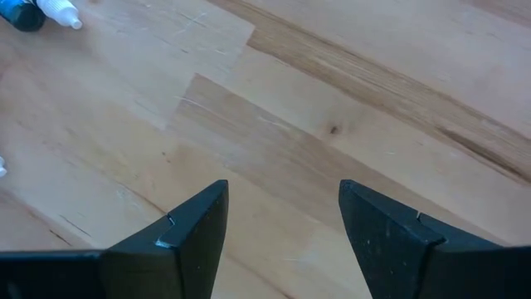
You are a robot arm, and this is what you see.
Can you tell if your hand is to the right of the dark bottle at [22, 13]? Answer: yes
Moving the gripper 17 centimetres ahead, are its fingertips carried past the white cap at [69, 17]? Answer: yes
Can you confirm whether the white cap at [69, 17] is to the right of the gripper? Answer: no
